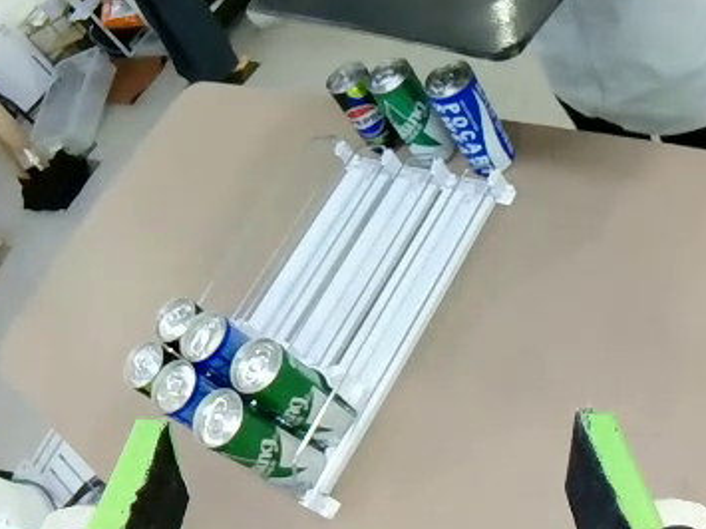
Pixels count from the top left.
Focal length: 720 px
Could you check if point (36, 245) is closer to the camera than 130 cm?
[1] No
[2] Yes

1

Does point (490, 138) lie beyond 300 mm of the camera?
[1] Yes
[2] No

1

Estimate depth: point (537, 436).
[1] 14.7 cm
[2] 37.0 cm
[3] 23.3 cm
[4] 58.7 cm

4

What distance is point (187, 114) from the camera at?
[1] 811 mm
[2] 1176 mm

2

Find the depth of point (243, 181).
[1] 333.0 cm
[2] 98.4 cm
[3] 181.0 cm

2

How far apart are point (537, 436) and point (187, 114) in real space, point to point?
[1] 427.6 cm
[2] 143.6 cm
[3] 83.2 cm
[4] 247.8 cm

3

